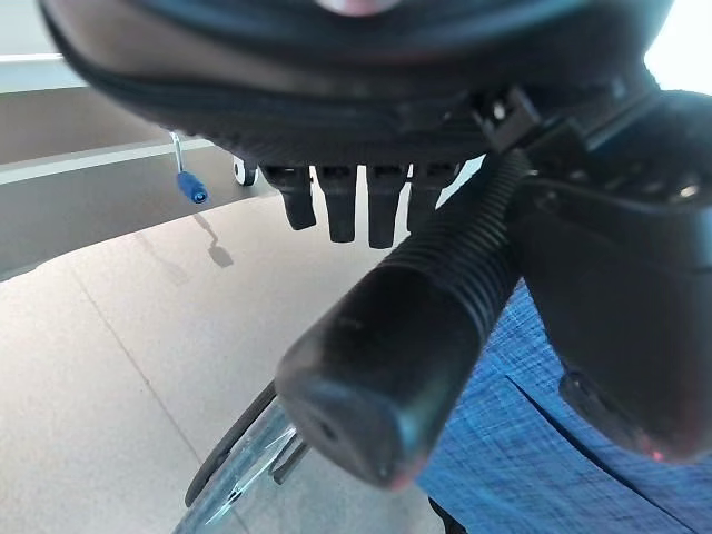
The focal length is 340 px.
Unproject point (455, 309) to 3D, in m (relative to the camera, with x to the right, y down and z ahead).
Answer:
(0.013, 0.005, 0.053)

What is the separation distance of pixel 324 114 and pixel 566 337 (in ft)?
0.190

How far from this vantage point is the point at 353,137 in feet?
0.203

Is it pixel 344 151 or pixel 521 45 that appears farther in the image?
pixel 344 151

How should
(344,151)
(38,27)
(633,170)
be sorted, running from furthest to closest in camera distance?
(38,27) > (344,151) > (633,170)

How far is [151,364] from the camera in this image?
2.229 feet

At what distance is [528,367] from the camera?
0.248 m

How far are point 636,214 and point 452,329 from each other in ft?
0.090

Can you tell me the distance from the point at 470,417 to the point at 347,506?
1.517ft

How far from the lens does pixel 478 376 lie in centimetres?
29.5

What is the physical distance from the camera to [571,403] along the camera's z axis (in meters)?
0.072

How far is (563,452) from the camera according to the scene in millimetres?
266

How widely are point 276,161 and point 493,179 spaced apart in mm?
50

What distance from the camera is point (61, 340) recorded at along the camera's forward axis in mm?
647

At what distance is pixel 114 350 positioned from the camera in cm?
67.0

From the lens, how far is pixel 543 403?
257mm

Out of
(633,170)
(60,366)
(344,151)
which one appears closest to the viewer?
(633,170)

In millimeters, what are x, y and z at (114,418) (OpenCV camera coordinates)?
(-462, 251, 605)

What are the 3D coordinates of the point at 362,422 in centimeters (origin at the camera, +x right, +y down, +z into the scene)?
(-0.1, 1.9, 4.5)

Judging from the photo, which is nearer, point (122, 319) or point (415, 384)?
point (415, 384)

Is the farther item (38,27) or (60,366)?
(60,366)

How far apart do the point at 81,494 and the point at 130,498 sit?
2.84 inches

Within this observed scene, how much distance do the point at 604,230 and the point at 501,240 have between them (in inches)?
0.75
